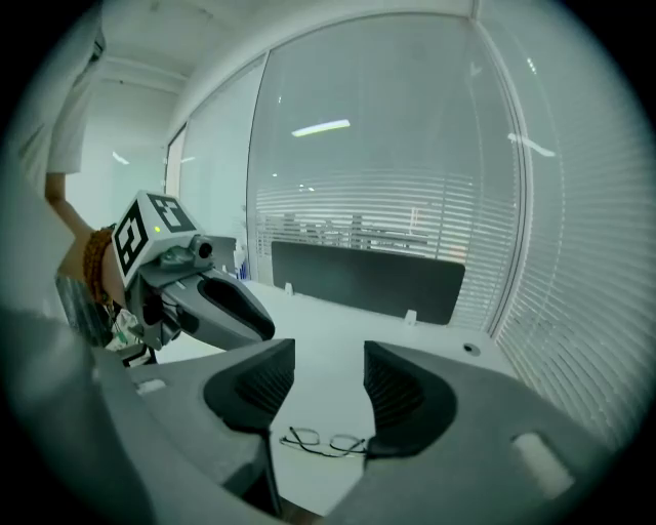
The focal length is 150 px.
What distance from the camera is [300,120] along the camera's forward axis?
0.56m

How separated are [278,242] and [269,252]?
0.364ft

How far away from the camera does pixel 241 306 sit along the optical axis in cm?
16.2

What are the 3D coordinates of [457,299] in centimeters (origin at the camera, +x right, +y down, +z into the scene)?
(48.0, 14.3, 47.2)

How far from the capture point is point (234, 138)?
0.74m

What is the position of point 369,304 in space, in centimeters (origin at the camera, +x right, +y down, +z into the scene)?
(15.8, 16.7, 58.5)

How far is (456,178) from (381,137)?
305mm

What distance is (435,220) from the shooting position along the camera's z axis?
467mm

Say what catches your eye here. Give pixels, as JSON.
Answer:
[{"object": "glasses", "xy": [326, 443]}]

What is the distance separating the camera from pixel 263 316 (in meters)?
0.16

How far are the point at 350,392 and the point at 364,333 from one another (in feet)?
0.70

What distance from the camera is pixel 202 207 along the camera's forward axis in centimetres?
100.3

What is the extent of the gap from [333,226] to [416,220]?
1.026ft

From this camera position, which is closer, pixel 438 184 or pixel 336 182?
pixel 438 184

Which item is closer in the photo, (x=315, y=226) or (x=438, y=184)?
(x=438, y=184)

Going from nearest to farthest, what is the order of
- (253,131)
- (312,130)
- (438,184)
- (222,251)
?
(438,184) → (312,130) → (253,131) → (222,251)

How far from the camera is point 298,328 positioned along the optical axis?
49.8 cm

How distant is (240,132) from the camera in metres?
0.71
